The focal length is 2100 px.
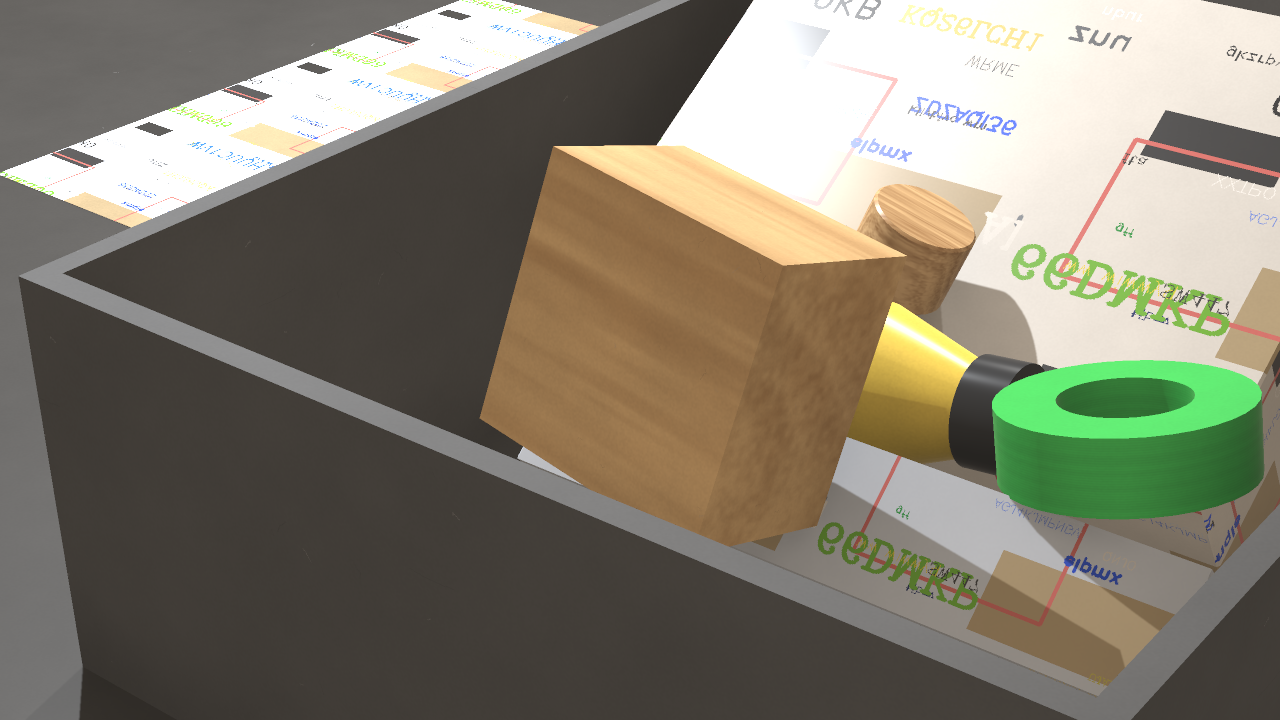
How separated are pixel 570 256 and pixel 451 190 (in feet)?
0.508

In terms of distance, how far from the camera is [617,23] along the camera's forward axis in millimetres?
687

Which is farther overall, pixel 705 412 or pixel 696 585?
pixel 705 412

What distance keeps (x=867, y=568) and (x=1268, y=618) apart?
10.9 centimetres

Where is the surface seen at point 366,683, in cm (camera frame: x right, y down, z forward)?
(-6.5, 7.7, 49.8)

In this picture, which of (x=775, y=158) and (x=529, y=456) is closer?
(x=529, y=456)

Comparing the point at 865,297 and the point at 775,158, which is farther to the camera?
the point at 775,158

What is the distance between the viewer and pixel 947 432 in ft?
1.745

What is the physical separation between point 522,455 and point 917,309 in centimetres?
12.2

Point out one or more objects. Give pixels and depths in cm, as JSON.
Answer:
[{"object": "block", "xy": [689, 339], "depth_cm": 46.8}]

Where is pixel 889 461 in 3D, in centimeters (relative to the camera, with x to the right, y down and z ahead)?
(6.0, 2.5, 50.8)

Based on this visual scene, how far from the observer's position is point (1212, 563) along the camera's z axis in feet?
1.883

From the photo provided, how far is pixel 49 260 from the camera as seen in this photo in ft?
2.662

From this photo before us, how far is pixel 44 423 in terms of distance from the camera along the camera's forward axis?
544 millimetres

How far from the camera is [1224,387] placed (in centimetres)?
49.3

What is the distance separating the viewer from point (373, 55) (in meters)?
1.009

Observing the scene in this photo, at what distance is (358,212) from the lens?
0.606m

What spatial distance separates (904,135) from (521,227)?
124mm
